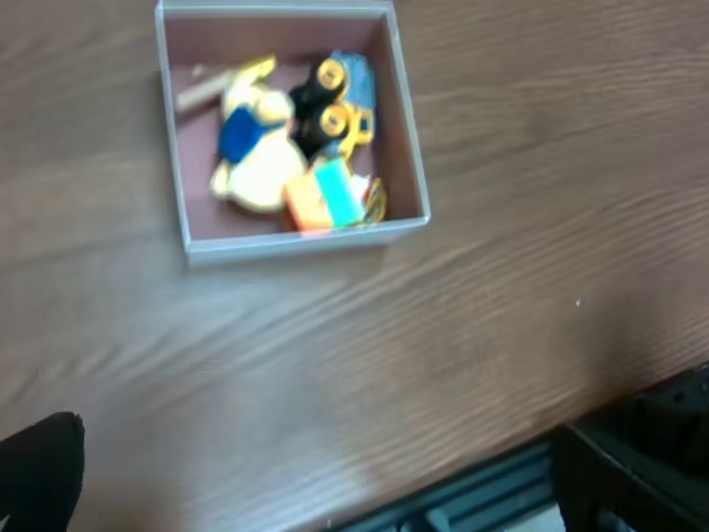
distance from fingertips to the container at <222, 34>: 39 cm
